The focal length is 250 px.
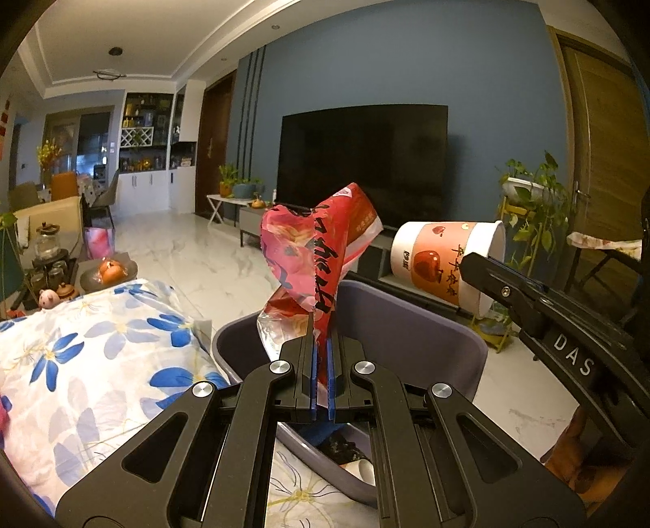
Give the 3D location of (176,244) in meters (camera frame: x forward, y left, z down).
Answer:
(2.199, 1.499, -0.157)

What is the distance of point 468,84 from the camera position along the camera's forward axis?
1.062 meters

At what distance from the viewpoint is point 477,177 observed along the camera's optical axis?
47.99 inches

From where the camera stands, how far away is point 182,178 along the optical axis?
3.620 m

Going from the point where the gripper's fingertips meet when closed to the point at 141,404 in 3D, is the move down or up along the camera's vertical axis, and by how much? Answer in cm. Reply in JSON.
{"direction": "down", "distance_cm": 7.7}

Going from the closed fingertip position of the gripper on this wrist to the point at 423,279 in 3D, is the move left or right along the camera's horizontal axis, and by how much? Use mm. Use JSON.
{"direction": "right", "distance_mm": 71}

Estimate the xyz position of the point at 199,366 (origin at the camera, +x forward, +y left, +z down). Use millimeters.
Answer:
(204, 122, 105)

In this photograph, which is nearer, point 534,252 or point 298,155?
point 534,252

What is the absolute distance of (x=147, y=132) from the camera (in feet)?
10.369

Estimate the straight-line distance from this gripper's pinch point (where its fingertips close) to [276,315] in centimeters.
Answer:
2.6

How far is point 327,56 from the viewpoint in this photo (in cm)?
163.9

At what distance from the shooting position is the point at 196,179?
3.692 meters

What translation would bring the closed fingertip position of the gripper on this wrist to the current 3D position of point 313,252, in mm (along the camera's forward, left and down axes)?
(-12, 5, -38)

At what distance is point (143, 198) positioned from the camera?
3497 millimetres

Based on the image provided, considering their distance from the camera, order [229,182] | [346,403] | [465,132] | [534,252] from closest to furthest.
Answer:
1. [346,403]
2. [534,252]
3. [465,132]
4. [229,182]

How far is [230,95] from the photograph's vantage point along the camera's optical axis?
274.4 centimetres

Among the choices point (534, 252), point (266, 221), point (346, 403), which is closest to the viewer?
point (346, 403)

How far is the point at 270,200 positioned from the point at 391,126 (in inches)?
58.21

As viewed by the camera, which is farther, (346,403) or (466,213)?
(466,213)

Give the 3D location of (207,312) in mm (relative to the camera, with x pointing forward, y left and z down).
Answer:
(1228, 632, 284)

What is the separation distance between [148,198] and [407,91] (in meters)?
4.352

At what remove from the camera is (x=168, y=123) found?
337.2cm

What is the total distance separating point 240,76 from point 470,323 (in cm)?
362.8

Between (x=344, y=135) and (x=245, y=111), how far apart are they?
169.8 centimetres

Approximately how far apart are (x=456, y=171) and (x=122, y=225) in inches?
157.90

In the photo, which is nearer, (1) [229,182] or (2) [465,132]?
(2) [465,132]

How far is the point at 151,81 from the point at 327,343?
5191 mm
